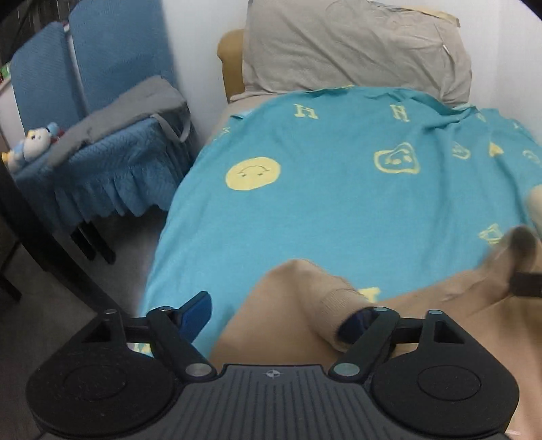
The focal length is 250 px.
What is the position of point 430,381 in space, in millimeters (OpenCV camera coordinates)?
(40, 38, 47)

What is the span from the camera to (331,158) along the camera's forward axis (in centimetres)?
24.8

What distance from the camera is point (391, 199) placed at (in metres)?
0.202

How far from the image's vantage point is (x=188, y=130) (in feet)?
1.934

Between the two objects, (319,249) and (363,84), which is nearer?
(319,249)

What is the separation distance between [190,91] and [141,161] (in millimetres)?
412

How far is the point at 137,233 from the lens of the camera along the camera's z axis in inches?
31.12

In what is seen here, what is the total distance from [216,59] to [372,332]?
33.33 inches

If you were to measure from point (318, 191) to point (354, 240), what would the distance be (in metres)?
0.061

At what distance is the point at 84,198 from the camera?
51.8cm

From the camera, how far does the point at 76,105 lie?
0.635 m

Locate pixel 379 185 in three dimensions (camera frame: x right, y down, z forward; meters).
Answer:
(0.097, -0.045, 0.215)

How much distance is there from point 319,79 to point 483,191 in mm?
426

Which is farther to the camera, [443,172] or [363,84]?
[363,84]

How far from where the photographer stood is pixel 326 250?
0.175 metres

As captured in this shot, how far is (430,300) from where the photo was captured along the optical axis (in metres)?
0.132

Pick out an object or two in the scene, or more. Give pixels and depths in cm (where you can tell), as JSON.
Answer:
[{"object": "grey pillow", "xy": [356, 44], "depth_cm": 42.7}, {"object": "teal bed cover", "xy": [339, 203], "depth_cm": 20.4}, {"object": "dark table leg", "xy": [34, 237]}, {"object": "tan knitted garment", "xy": [291, 291]}, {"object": "grey cloth", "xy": [129, 105], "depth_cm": 45.1}]

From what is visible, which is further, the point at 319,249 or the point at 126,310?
the point at 126,310
